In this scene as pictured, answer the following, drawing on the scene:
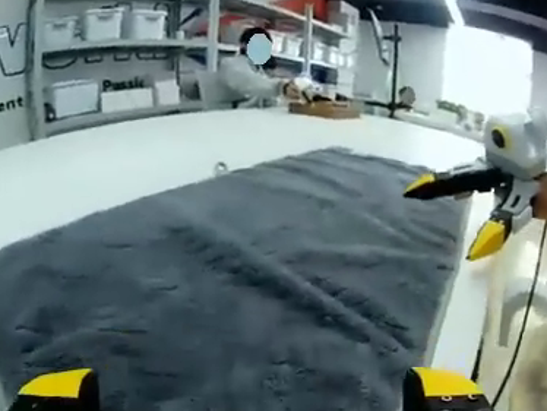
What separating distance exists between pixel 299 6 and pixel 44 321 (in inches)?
198.89

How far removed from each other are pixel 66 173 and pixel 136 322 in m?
0.422

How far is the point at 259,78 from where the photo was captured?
5.429ft

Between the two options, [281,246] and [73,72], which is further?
[73,72]

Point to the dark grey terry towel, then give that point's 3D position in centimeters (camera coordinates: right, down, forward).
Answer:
(244, 297), at (-1.8, 6.0, 19.7)

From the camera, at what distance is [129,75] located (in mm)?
2569

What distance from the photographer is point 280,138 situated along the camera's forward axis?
77.0 cm

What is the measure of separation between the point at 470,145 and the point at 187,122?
4.202 feet

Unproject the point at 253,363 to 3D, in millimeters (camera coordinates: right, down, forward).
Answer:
(-9, 82, 147)

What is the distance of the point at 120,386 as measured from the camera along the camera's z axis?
0.120 meters

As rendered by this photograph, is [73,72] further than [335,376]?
Yes

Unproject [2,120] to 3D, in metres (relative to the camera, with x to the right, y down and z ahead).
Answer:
(-2.134, -0.768, 1.712)

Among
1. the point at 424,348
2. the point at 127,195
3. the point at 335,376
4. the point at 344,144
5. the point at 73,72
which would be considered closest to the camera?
the point at 335,376

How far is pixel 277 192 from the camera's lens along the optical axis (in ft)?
1.265

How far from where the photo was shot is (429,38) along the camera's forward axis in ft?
15.507

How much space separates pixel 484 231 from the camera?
0.249 m

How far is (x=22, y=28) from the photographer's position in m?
1.585

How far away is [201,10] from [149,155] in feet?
10.281
